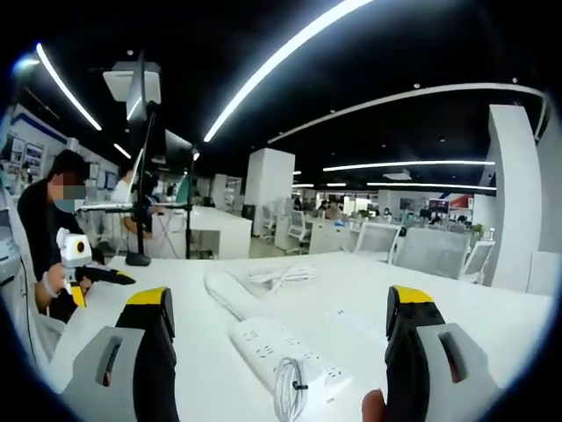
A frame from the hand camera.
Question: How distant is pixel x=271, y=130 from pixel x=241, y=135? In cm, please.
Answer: 95.3 cm

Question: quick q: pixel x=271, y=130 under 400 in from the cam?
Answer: yes

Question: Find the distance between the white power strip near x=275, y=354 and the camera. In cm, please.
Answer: 21.1 cm

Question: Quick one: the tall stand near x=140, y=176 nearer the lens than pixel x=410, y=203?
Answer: yes

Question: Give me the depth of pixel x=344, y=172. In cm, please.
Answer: 488.5 cm

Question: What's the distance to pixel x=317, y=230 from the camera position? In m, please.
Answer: 3.054 m

